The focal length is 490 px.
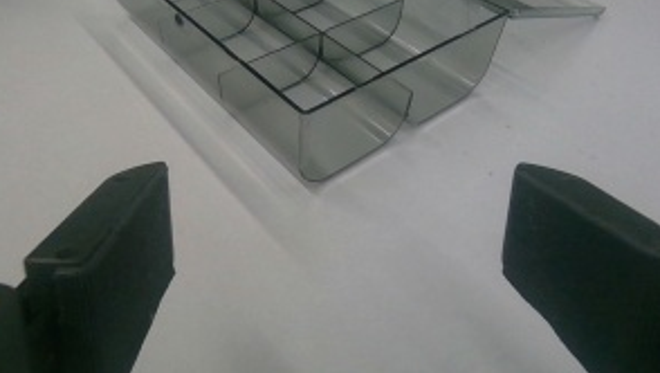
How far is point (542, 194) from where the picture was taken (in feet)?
0.294

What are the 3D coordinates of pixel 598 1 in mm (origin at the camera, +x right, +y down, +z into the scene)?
(180, -125, 339)

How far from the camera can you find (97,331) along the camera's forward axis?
0.062 metres

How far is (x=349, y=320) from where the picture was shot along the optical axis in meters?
0.170

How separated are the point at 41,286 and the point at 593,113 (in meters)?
0.265

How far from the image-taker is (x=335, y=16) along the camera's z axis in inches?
11.86

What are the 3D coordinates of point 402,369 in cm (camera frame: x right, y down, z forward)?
(2.3, 5.8, 16.0)

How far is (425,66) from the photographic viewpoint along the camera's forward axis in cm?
20.5

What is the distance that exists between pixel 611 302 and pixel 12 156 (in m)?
0.227

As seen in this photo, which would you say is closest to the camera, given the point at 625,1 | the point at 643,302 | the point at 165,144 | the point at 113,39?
the point at 643,302

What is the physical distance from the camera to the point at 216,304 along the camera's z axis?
6.65 inches

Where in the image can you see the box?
[346, 133]

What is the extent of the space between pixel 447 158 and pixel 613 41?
160 mm

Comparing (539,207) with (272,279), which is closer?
(539,207)

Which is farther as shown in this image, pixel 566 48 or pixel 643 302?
pixel 566 48

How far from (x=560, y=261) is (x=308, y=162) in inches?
4.72

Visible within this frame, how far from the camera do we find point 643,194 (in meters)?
0.221

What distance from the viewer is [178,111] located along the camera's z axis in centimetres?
23.4
